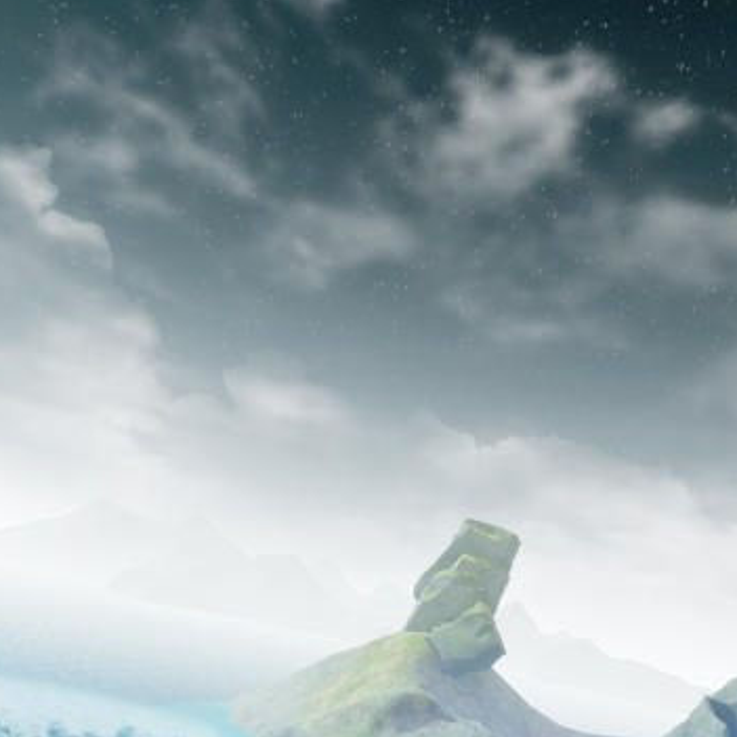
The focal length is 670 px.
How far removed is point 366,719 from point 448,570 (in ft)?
92.2

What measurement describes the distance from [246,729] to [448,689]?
19.8m

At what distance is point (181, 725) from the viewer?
64.9 meters

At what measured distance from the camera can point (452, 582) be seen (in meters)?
69.6

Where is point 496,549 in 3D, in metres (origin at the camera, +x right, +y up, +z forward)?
(14.14, -20.88, 72.39)

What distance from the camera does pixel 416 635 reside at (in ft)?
216

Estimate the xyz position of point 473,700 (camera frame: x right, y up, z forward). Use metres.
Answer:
(10.04, -32.38, 60.20)

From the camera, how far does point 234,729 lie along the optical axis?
2358 inches

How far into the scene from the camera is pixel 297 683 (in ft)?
222

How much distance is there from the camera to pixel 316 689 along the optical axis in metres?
63.6

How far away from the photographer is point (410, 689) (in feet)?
162

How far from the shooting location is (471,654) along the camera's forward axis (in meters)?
62.2

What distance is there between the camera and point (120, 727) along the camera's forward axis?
6470cm

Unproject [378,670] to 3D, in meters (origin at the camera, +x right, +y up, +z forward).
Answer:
(0.96, -29.61, 60.55)
